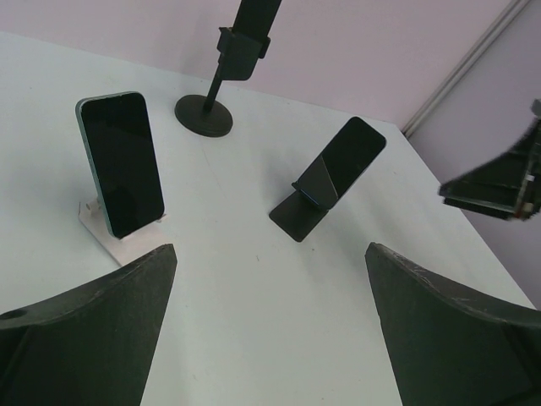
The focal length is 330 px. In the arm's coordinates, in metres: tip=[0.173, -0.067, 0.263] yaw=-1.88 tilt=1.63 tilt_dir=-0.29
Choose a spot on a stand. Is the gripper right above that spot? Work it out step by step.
Stand: pixel (296, 218)
Spot straight below the gripper: (166, 390)
Offset right in the image ≈ 0.156 m
Offset up in the image ≈ 0.273 m
Image right, in the arm's axes = (cos(yaw), sin(yaw)) = (cos(-1.88), sin(-1.88)) = (-0.304, -0.953)
Image up, in the arm's axes = (-sin(yaw), cos(yaw)) = (0.953, -0.304)
Move = offset right * image right + offset up * image up = 0.156 * (-0.304, -0.953) + 0.273 * (0.953, -0.304) = (0.213, -0.232) m
Goal = tip + move = (0.173, -0.067) + (0.213, -0.232) = (0.386, -0.299) m
Distance to move = sqrt(0.213^2 + (-0.232)^2) = 0.315 m
Lined up (within 0.02 m)? 0.315 >= 0.02, so no
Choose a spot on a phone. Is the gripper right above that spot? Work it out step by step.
Phone: pixel (342, 159)
Spot straight below the gripper: (166, 390)
Offset right in the image ≈ 0.188 m
Offset up in the image ≈ 0.321 m
Image right, in the arm's axes = (cos(yaw), sin(yaw)) = (cos(-1.88), sin(-1.88)) = (-0.304, -0.953)
Image up, in the arm's axes = (-sin(yaw), cos(yaw)) = (0.953, -0.304)
Move = offset right * image right + offset up * image up = 0.188 * (-0.304, -0.953) + 0.321 * (0.953, -0.304) = (0.249, -0.277) m
Goal = tip + move = (0.173, -0.067) + (0.249, -0.277) = (0.422, -0.344) m
Distance to move = sqrt(0.249^2 + (-0.277)^2) = 0.372 m
Lined up (within 0.02 m)? 0.372 >= 0.02, so no
